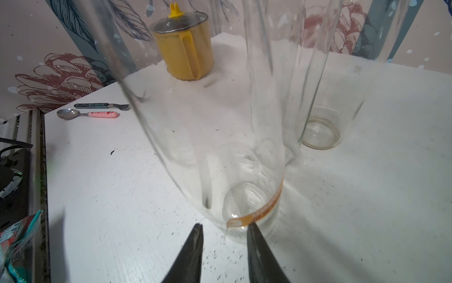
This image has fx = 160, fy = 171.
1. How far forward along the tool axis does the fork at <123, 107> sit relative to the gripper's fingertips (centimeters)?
33.8 cm.
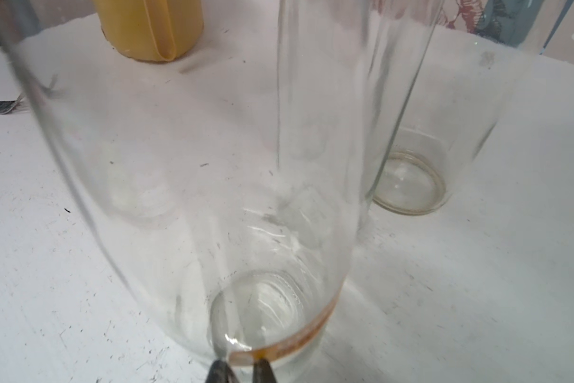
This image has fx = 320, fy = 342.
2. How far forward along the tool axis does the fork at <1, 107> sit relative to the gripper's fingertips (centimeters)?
32.1 cm.
